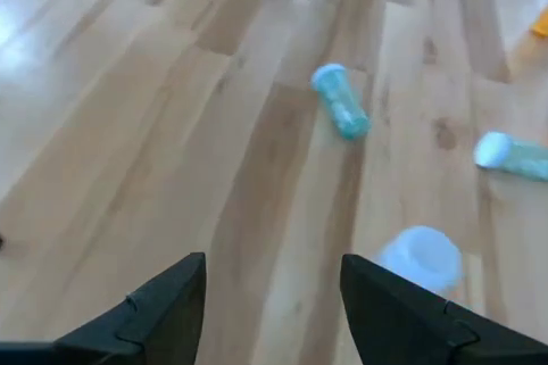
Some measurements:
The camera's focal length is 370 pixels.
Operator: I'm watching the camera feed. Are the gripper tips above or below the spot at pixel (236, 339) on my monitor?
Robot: above
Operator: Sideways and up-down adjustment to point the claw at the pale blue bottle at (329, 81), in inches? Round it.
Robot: 2 inches to the right, 2 inches up
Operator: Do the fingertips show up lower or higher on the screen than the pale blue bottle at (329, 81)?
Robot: lower
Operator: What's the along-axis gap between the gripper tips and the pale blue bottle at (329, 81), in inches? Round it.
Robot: 9 inches
